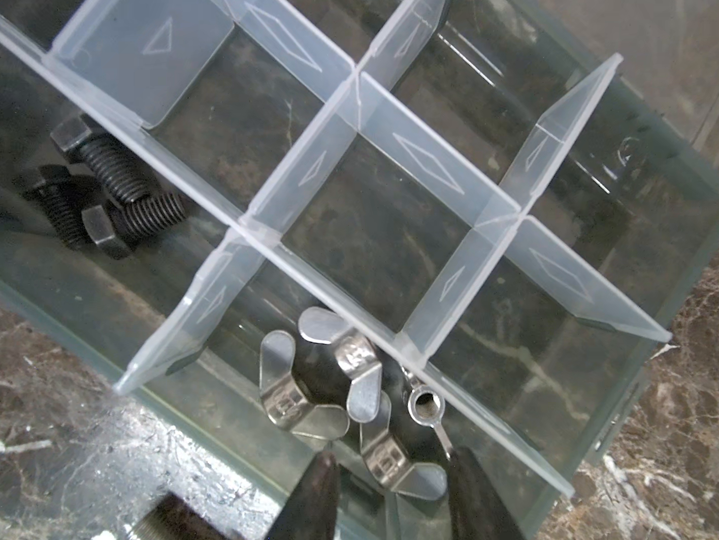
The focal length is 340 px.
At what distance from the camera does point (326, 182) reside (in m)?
0.169

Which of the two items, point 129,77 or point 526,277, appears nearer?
point 129,77

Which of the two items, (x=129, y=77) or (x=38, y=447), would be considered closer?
(x=129, y=77)

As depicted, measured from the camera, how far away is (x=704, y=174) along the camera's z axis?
0.127 m

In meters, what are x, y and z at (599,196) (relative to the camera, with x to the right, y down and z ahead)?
(0.128, -0.037, 0.170)

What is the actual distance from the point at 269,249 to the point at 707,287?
233 millimetres

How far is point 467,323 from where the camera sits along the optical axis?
17.2 centimetres

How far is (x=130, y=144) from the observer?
11.2 cm

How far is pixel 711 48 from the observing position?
0.566 feet

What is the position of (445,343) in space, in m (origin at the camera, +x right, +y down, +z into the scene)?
(0.045, 0.035, 0.172)

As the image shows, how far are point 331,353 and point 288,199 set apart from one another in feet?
0.240

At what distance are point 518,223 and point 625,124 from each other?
0.074 meters

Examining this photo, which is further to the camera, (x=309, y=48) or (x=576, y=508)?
(x=576, y=508)

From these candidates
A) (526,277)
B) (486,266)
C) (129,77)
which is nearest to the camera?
(486,266)

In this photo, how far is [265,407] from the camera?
15.1 centimetres

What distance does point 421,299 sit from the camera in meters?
0.167

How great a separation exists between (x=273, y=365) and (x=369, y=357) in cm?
4.2

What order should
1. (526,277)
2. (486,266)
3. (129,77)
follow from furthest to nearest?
(526,277) → (129,77) → (486,266)

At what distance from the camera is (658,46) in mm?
172

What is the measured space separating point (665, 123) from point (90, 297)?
259 mm

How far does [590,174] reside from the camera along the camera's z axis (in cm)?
16.8

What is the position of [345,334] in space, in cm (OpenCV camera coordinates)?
(-0.6, 2.7, 15.5)

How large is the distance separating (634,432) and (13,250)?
1.048 ft
